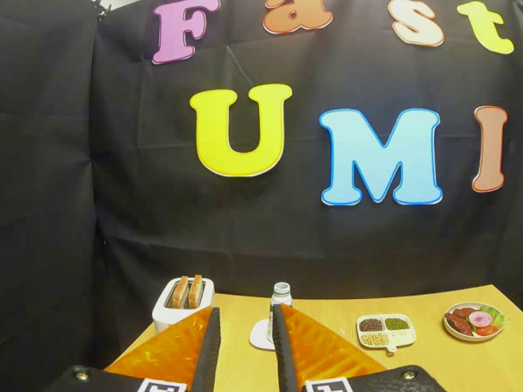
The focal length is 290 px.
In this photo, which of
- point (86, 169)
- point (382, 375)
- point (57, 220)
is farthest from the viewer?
point (86, 169)

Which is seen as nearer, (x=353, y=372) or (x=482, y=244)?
(x=353, y=372)

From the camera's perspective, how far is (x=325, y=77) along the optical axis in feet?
2.581

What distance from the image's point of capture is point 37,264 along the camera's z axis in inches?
24.51

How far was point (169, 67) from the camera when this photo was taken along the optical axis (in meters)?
0.831

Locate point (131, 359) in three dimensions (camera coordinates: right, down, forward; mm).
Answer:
(-48, 71, 83)

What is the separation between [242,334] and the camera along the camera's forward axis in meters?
0.667

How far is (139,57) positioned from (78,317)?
1056 mm

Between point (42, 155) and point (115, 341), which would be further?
point (115, 341)

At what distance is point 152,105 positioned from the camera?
2.781 ft

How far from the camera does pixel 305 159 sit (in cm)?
82.1

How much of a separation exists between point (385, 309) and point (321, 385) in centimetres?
88.2

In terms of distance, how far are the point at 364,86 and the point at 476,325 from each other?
88.7 centimetres

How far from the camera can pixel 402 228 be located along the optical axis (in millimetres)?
819

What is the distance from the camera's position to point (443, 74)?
0.736 metres

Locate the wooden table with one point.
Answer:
(516,377)

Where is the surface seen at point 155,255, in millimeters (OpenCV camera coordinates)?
(-360, 233, 910)

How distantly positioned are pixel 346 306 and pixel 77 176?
1001 millimetres
